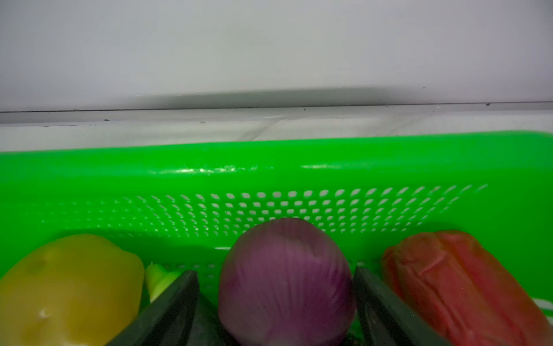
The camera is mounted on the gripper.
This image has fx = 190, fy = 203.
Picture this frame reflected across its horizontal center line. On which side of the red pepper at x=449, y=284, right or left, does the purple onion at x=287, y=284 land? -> left
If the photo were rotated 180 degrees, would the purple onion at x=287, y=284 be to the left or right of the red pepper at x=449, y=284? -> right
